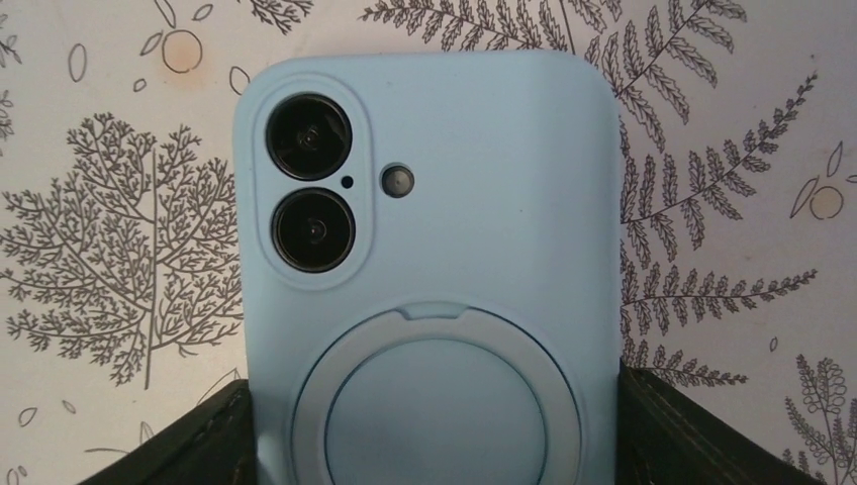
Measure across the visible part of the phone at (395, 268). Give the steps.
Physical span ≈ 7.3 cm
Edges: (242, 268), (617, 268)
Span in pixels = 617 - 242 = 375 px
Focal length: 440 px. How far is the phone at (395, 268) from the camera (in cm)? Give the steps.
Distance from the camera = focal length * physical span / span in pixels = 440 * 7.3 / 375 = 8.6 cm
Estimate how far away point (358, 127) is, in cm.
8.1
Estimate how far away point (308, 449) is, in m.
0.084
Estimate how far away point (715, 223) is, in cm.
9.6
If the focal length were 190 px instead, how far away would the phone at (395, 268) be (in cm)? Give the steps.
Distance from the camera = focal length * physical span / span in pixels = 190 * 7.3 / 375 = 3.7 cm
